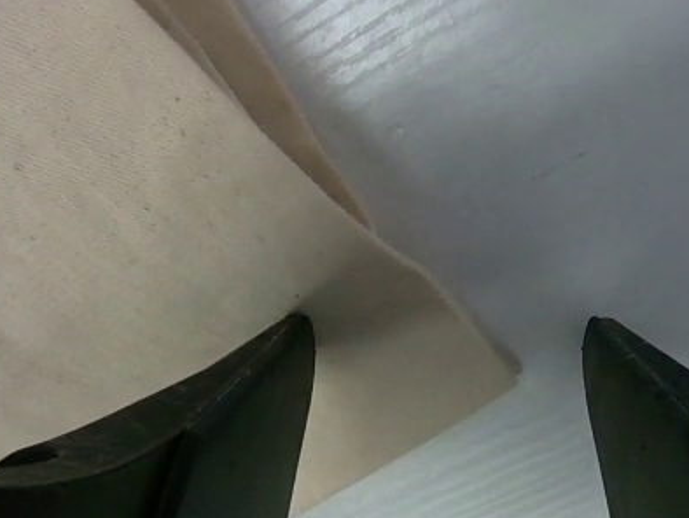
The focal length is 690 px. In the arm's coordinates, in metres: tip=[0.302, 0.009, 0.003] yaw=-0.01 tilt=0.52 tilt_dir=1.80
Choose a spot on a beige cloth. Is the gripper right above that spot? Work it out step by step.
Beige cloth: at (105, 224)
Going straight down, the gripper lands at: (435, 322)
Error right in the picture ≈ -0.071 m
Error up in the picture ≈ 0.020 m
Picture right, in the arm's axes = (cos(yaw), sin(yaw)) = (cos(-0.01), sin(-0.01)) = (1.000, -0.010)
Picture up, in the arm's axes = (-sin(yaw), cos(yaw)) = (0.010, 1.000)
Move = error right × picture right + error up × picture up = -0.071 × (1.000, -0.010) + 0.020 × (0.010, 1.000) = (-0.071, 0.021) m
New position = tip + move = (0.302, 0.009) + (-0.071, 0.021) = (0.231, 0.030) m
Length of the move = √((-0.071)² + 0.021²) = 0.074 m
Lined up (within 0.02 m)? 0.074 ≥ 0.02, so no
